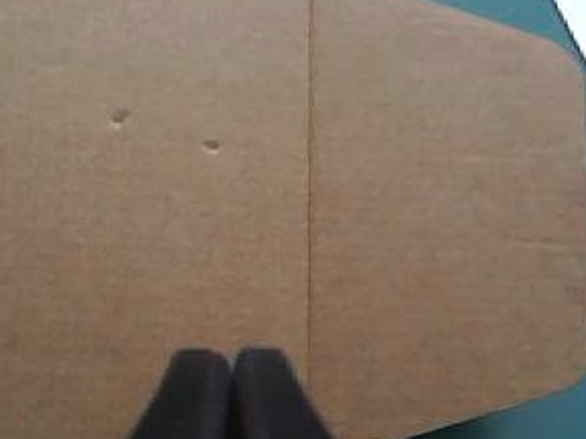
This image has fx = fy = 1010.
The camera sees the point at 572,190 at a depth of 36 cm.
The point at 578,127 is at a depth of 37 cm.
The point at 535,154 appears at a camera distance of 36 cm.
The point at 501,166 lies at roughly 35 cm from the camera.
